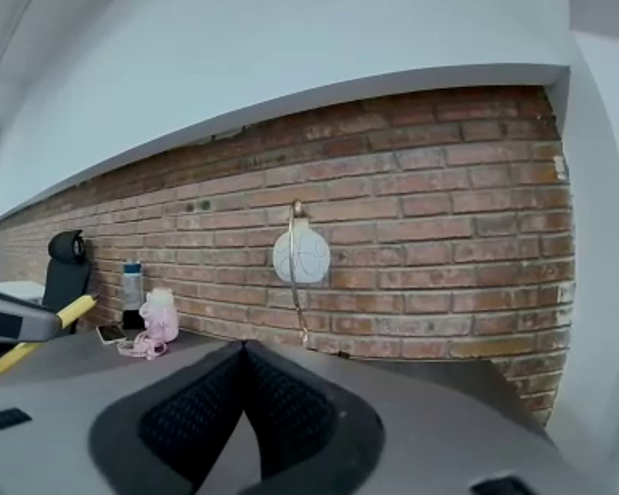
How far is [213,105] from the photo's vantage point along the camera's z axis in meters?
0.560

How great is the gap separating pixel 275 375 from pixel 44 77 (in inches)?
102.66

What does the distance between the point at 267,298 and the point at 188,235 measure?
0.351 m

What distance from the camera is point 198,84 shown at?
569 mm

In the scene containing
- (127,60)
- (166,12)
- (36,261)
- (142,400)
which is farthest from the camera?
(36,261)

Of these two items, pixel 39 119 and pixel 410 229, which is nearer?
pixel 410 229

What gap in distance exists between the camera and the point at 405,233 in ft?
1.971

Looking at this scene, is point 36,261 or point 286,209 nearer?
point 286,209

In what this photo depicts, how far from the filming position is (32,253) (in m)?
1.202

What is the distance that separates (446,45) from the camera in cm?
42.4

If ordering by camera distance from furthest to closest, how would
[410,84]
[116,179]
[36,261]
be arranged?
[36,261] > [116,179] > [410,84]

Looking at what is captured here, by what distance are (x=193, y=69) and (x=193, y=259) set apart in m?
0.627

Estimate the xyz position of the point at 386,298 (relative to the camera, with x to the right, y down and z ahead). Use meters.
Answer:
(0.194, 0.126, 0.616)

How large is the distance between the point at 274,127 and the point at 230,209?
0.287 meters

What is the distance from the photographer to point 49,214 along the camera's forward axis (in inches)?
42.72

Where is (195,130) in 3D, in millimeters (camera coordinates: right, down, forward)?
(-332, -352, 619)

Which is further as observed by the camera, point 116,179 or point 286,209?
point 116,179

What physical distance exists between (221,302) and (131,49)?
1126mm

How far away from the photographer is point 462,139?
0.554m

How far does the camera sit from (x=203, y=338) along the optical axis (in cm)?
71.2

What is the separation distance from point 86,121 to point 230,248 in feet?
3.163

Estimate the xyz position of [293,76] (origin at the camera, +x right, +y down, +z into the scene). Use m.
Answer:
(-0.022, -0.412, 0.507)

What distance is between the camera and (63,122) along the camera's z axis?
78.1cm
